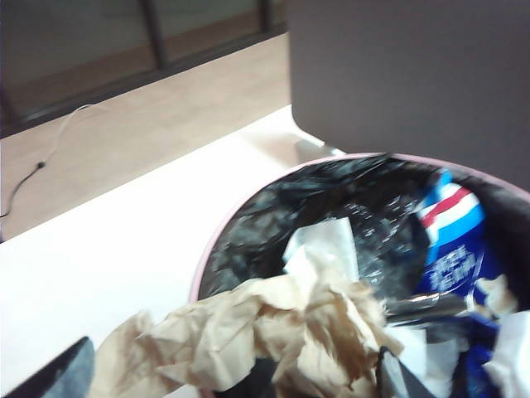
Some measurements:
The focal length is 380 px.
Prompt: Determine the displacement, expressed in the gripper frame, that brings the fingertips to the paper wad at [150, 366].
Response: It needs 0.052 metres to the left, 0.088 metres down and 0.053 metres forward.

